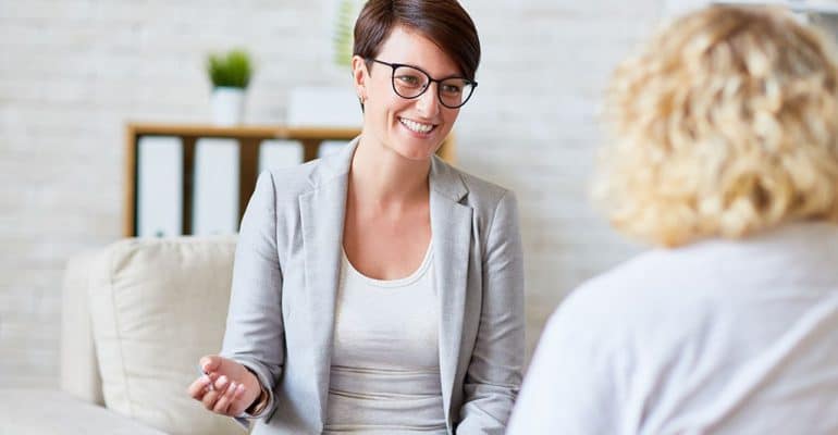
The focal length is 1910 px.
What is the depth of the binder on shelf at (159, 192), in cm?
536.0
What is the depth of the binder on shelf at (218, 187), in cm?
537.7
